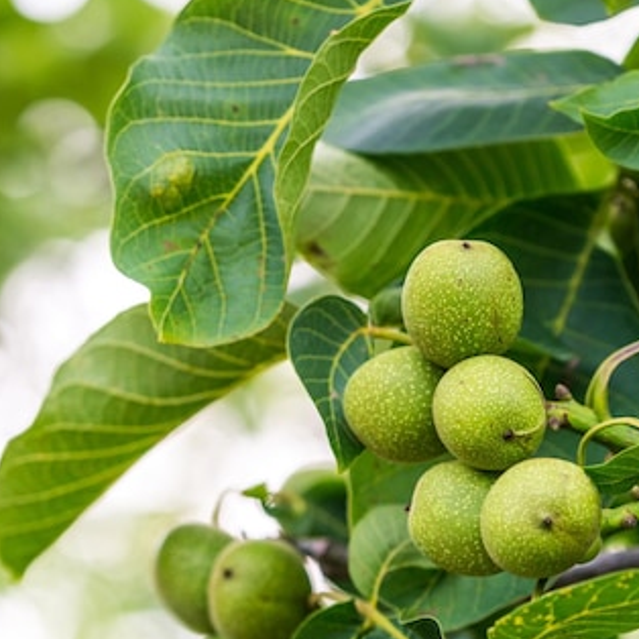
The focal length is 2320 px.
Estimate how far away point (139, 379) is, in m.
1.00
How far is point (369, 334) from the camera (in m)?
0.88
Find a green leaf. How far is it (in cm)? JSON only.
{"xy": [426, 200], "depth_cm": 102.7}
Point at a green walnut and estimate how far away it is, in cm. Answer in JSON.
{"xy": [460, 302], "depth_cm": 80.9}
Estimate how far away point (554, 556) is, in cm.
78.0
